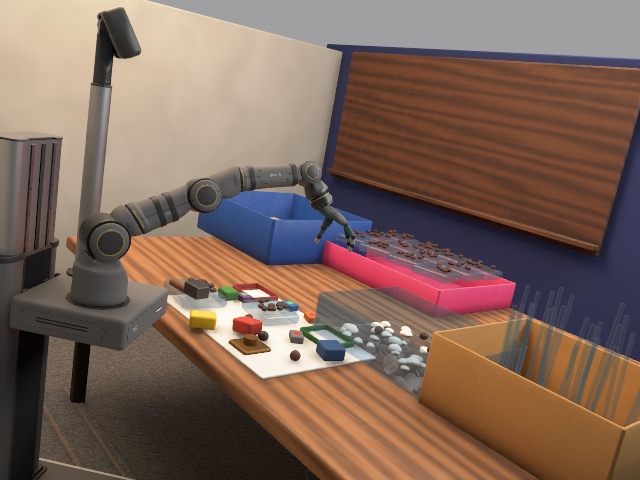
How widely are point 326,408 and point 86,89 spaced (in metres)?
2.501

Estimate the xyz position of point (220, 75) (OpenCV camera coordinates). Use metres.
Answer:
(-0.605, -1.000, 3.670)

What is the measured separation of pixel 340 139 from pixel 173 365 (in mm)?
1916

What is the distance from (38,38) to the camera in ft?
9.861

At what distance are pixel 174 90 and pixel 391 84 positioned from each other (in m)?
1.322

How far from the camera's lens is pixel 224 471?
2.299 meters

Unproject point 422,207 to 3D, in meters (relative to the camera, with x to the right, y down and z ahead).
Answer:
(0.618, -0.196, 3.640)

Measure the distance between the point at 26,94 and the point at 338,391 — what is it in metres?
2.431

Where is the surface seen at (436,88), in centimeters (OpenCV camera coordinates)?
(67.5, -87.7, 349.6)

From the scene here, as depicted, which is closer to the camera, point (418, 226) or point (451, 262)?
point (451, 262)

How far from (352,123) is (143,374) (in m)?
2.109

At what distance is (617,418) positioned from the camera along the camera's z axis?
1.546m

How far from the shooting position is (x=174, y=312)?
1835 mm

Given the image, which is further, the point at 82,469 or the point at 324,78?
the point at 324,78

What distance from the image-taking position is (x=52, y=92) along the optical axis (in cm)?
311.3

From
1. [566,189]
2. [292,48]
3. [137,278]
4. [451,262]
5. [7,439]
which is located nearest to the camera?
[7,439]

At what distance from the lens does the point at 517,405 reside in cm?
130.5

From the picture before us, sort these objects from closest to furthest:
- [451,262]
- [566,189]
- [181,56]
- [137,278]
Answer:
[137,278] → [451,262] → [566,189] → [181,56]

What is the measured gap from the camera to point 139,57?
3339mm

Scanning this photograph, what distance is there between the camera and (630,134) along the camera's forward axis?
2666 mm

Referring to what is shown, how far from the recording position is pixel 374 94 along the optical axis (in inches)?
152.97

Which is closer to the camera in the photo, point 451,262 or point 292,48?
point 451,262

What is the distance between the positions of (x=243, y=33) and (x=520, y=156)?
1.814 metres
